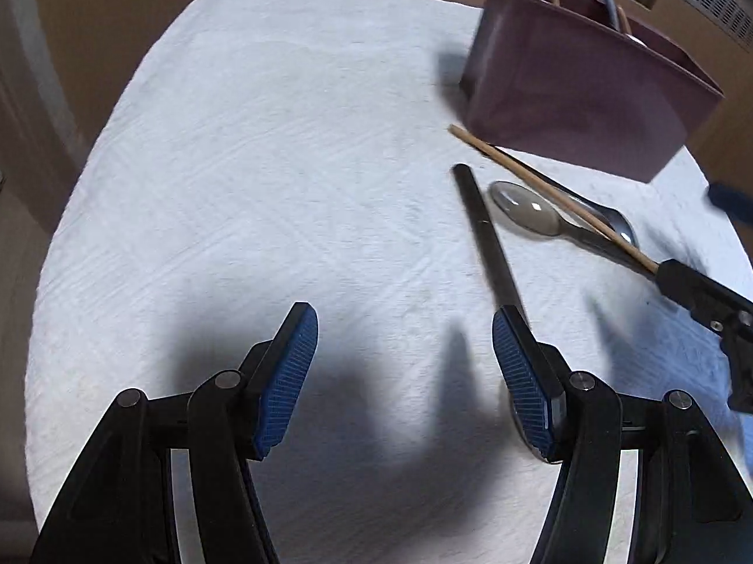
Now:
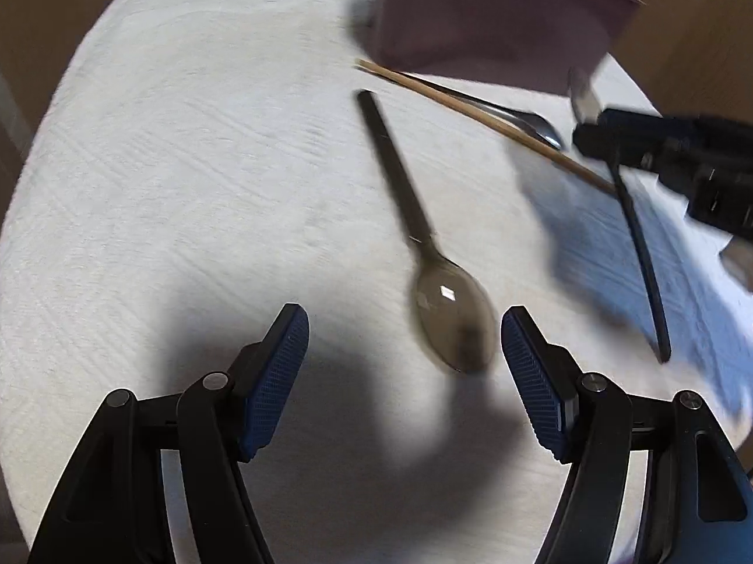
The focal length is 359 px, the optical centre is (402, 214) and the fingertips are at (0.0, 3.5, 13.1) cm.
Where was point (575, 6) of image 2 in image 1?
[660, 96]
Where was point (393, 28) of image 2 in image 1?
[492, 100]
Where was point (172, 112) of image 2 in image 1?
[255, 159]
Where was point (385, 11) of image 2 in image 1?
[486, 80]
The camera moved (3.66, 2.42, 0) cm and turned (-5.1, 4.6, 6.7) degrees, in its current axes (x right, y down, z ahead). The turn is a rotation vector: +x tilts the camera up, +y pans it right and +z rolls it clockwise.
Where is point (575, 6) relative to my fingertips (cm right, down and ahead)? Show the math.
Match in image 1: (660, 96)
Lens distortion: too large to triangulate
Depth by eye ≈ 19.1 cm
Right of the camera ≈ 11.6 cm
Down from the camera ≈ -14.0 cm
Offset = (right, down, depth) - fingertips = (11.6, -14.0, 19.1) - (0.0, 3.5, 13.1) = (11.6, -17.5, 6.0) cm
Between the fingers? no
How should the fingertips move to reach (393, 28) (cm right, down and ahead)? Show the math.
Match in image 1: (492, 100)
Lens distortion: too large to triangulate
Depth by eye ≈ 20.7 cm
Right of the camera ≈ -0.6 cm
Down from the camera ≈ -11.9 cm
Offset = (right, down, depth) - fingertips = (-0.6, -11.9, 20.7) - (0.0, 3.5, 13.1) = (-0.6, -15.4, 7.6) cm
Between the fingers? no
